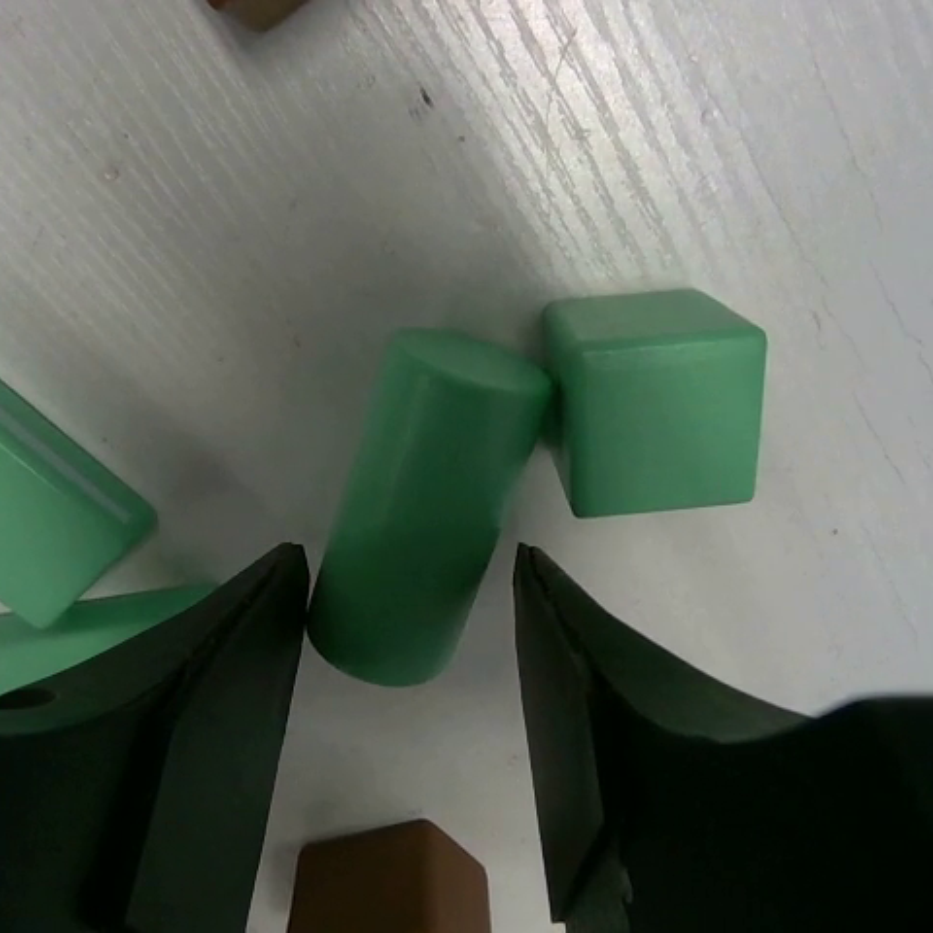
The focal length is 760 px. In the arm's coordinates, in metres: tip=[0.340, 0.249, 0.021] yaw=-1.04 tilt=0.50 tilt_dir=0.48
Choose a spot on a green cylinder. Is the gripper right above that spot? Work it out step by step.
Green cylinder: at (426, 506)
Spot straight below the gripper: (409, 562)
Offset right in the image ≈ 0.003 m
Offset up in the image ≈ 0.021 m
Image right, in the arm's axes = (cos(yaw), sin(yaw)) = (cos(-1.04), sin(-1.04)) = (0.506, -0.862)
Image up, in the arm's axes = (-sin(yaw), cos(yaw)) = (0.862, 0.506)
Move = offset right × image right + offset up × image up = 0.003 × (0.506, -0.862) + 0.021 × (0.862, 0.506) = (0.020, 0.008) m
Target = tip + move = (0.340, 0.249) + (0.020, 0.008) = (0.360, 0.257) m
Length of the move = √(0.020² + 0.008²) = 0.022 m
Lined up (within 0.02 m)? 0.022 ≥ 0.02, so no
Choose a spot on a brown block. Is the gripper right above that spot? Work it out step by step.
Brown block: at (389, 885)
Spot straight below the gripper: (409, 562)
Offset right in the image ≈ -0.006 m
Offset up in the image ≈ -0.083 m
Image right, in the arm's axes = (cos(yaw), sin(yaw)) = (cos(-1.04), sin(-1.04)) = (0.506, -0.862)
Image up, in the arm's axes = (-sin(yaw), cos(yaw)) = (0.862, 0.506)
Move = offset right × image right + offset up × image up = -0.006 × (0.506, -0.862) + (-0.083) × (0.862, 0.506) = (-0.075, -0.037) m
Target = tip + move = (0.340, 0.249) + (-0.075, -0.037) = (0.265, 0.212) m
Length of the move = √((-0.075)² + (-0.037)²) = 0.084 m
Lined up (within 0.02 m)? 0.084 ≥ 0.02, so no
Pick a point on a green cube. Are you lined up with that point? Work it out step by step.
Green cube: at (656, 399)
Spot straight below the gripper: (409, 562)
Offset right in the image ≈ 0.037 m
Offset up in the image ≈ 0.040 m
Image right, in the arm's axes = (cos(yaw), sin(yaw)) = (cos(-1.04), sin(-1.04)) = (0.506, -0.862)
Image up, in the arm's axes = (-sin(yaw), cos(yaw)) = (0.862, 0.506)
Move = offset right × image right + offset up × image up = 0.037 × (0.506, -0.862) + 0.040 × (0.862, 0.506) = (0.053, -0.012) m
Target = tip + move = (0.340, 0.249) + (0.053, -0.012) = (0.393, 0.237) m
Length of the move = √(0.053² + (-0.012)²) = 0.054 m
Lined up (within 0.02 m)? 0.054 ≥ 0.02, so no
